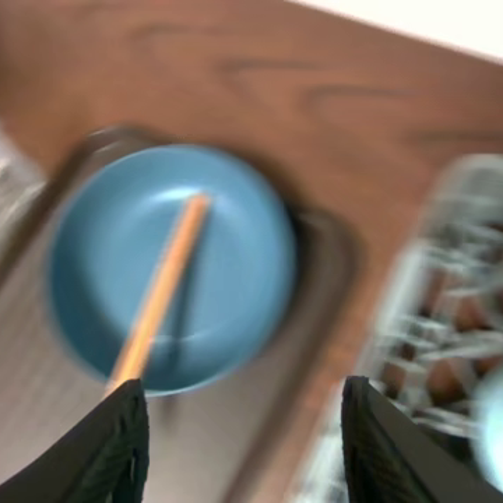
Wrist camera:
the blue plate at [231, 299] offset from fingertips along pointing direction ... 10 in
